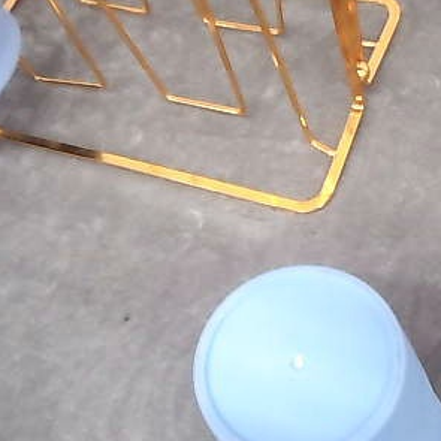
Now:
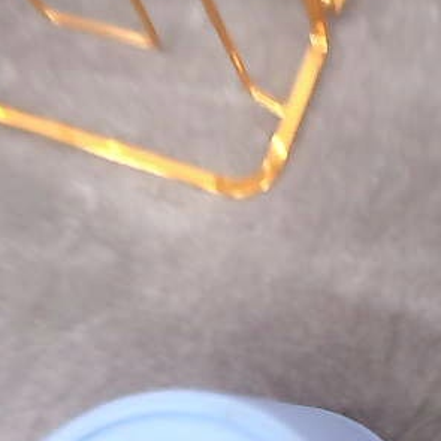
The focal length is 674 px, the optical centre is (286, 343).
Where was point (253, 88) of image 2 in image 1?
[313, 140]
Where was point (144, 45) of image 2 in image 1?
[234, 114]
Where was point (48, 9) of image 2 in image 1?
[167, 92]
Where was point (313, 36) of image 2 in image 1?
[353, 104]
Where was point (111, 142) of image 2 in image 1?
[213, 180]
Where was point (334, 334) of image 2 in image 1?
hidden
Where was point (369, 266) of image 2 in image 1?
[398, 254]
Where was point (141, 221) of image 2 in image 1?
[236, 232]
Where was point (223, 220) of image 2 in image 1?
[294, 229]
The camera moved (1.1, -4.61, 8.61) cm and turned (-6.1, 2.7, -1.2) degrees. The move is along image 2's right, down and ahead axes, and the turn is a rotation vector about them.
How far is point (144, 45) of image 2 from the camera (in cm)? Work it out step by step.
Match in image 1: (234, 114)
Lens distortion: small
Without the rotation = (234, 114) rotated by (6.1, -2.7, 1.2) degrees = (205, 28)
Shift in x = 205 - 144 = 61 px
Pixels from centre = 205 - 286 = -81 px
Depth = (focal length * move right - pixels from centre * move ahead) / shift = (674 * 1.1 - (-81) * 8.61) / 61 = (741.4 - (-697.41)) / 61 = 1438.81 / 61 = 23.6 cm
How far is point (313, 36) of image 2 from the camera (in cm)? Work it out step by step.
Match in image 1: (353, 104)
Lens distortion: small
Without the rotation = (353, 104) rotated by (6.1, -2.7, 1.2) degrees = (329, 22)
Shift in x = 329 - 313 = 16 px
Pixels from centre = 329 - 286 = 43 px
Depth = (focal length * move right - pixels from centre * move ahead) / shift = (674 * 1.1 - 43 * 8.61) / 16 = (741.4 - 370.23) / 16 = 371.17 / 16 = 23.2 cm
